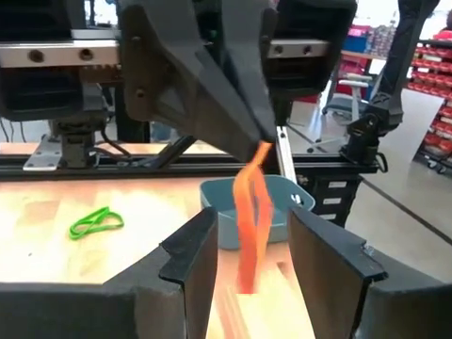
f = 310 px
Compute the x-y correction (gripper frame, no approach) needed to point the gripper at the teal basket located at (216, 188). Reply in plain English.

To center the teal basket located at (216, 188) on the tool axis, the gripper moves 2.6 centimetres to the left and 12.4 centimetres down.

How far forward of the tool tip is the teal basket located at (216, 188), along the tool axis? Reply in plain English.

Counting only the direction the gripper points, the teal basket located at (216, 188) is ahead of the jaw tips by 32.6 centimetres.

